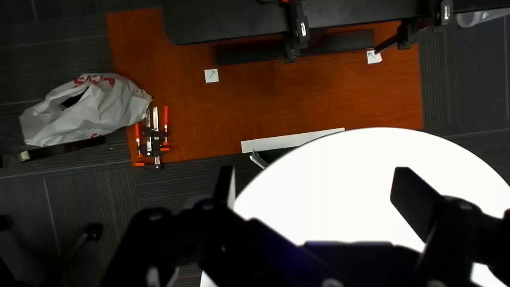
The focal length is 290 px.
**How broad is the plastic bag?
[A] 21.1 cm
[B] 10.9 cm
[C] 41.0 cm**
[A] 21.1 cm

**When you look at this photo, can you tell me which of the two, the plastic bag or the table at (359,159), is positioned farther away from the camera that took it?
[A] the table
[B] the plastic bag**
[B] the plastic bag

